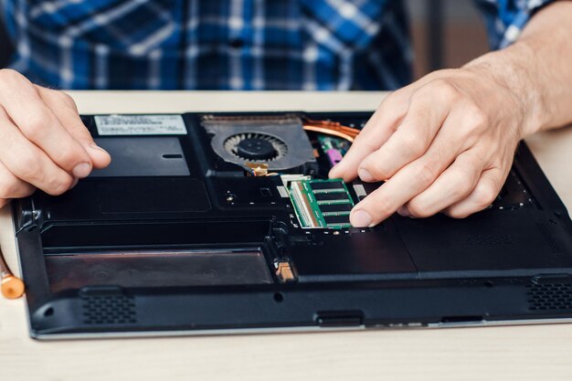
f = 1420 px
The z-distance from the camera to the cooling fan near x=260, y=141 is 94.2 centimeters.
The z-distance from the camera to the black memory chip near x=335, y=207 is 88.5 centimeters.
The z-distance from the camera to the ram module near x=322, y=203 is 88.8 centimeters.
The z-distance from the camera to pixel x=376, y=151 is 90.2 centimeters.
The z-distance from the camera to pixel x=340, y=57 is 122.8 centimeters.
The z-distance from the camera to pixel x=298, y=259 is 83.6 centimeters.
